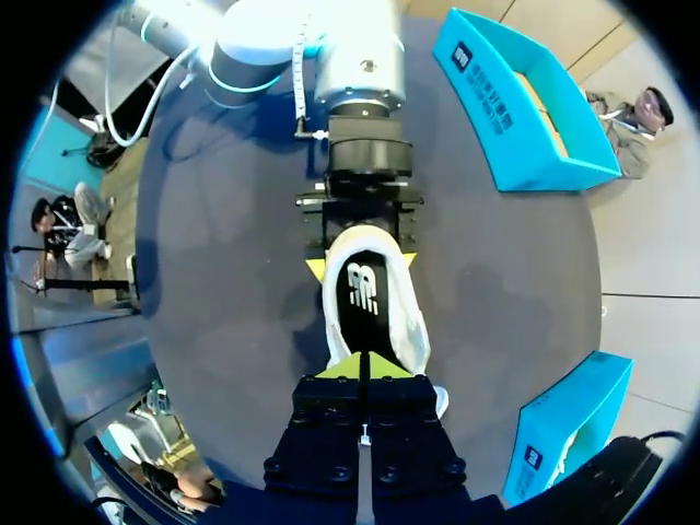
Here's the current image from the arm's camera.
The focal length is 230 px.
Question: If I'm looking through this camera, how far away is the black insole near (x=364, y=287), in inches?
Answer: That's 9.9 inches.

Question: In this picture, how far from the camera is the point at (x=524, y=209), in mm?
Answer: About 322 millimetres from the camera.

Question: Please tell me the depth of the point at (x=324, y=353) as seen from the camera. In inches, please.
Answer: Around 11.2 inches.

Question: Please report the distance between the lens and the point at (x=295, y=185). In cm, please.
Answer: The point at (x=295, y=185) sits about 28.9 centimetres away.

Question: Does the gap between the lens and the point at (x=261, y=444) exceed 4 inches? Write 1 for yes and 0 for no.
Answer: 1

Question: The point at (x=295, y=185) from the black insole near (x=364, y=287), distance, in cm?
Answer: Close to 16.7 centimetres.

